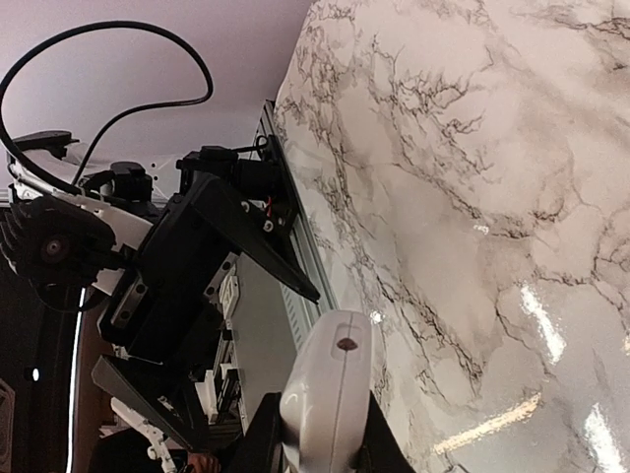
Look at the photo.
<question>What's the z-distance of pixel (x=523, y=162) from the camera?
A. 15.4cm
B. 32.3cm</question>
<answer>A. 15.4cm</answer>
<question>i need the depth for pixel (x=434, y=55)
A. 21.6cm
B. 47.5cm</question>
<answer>A. 21.6cm</answer>
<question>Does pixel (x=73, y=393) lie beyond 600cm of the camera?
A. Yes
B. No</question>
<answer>B. No</answer>
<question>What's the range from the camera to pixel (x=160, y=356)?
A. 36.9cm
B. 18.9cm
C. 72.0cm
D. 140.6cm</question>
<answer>B. 18.9cm</answer>
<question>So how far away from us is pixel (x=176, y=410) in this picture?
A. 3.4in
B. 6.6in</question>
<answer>B. 6.6in</answer>
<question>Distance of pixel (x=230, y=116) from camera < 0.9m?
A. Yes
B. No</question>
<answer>A. Yes</answer>
